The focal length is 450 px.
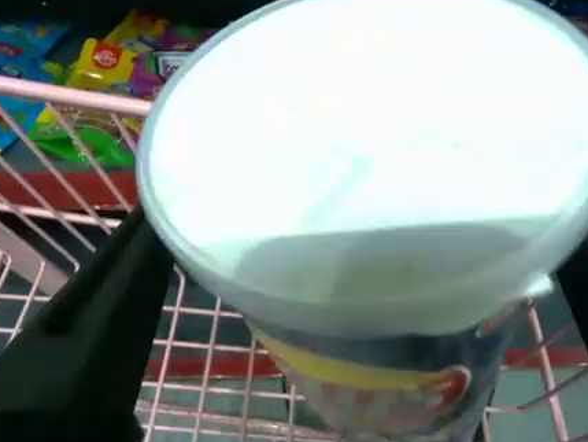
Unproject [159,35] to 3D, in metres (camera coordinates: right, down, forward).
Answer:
(-0.166, -0.233, 0.573)

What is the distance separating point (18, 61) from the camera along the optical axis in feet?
1.794

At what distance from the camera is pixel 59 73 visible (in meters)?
0.544

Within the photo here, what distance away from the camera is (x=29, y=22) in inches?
23.44

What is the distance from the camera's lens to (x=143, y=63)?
20.94 inches

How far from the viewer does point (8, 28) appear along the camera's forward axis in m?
0.583

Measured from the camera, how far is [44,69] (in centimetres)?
54.5

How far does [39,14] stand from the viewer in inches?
23.52

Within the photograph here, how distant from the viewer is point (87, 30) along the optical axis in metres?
0.604

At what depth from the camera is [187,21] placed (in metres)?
0.605
